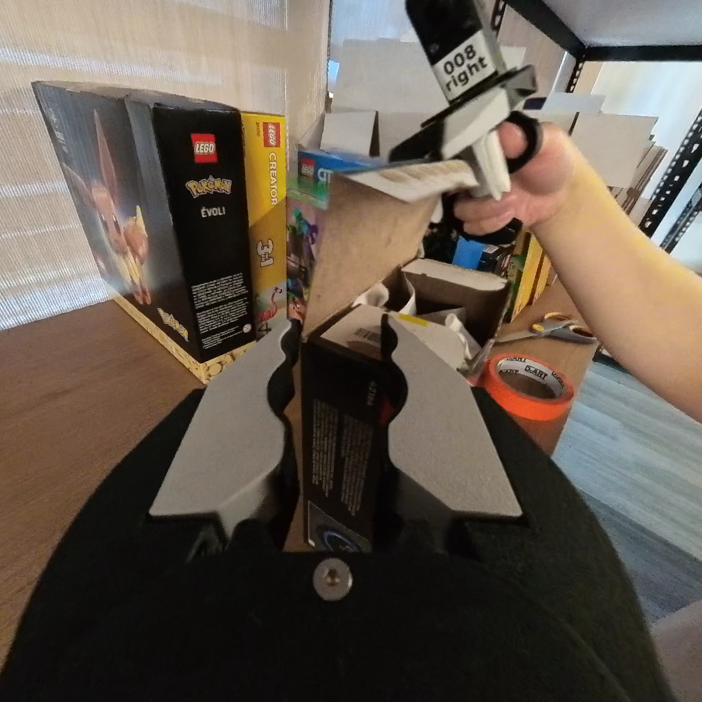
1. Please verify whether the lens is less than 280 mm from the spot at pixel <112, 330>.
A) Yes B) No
B
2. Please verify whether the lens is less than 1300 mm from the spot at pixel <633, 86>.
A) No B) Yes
A
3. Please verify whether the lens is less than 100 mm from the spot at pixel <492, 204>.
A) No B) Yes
A
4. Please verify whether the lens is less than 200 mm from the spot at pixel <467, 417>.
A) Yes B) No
A
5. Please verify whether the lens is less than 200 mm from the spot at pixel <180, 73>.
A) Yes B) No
B
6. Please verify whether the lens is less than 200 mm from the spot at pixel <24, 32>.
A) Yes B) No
B
